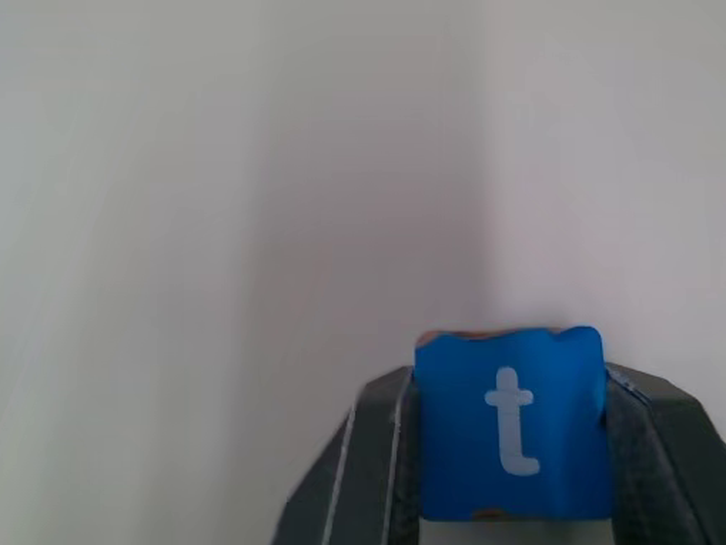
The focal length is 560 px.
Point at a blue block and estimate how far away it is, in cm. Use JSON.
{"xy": [514, 441], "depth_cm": 9.4}
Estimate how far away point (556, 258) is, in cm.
10.5
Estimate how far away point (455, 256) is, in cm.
10.5
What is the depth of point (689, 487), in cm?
6.4
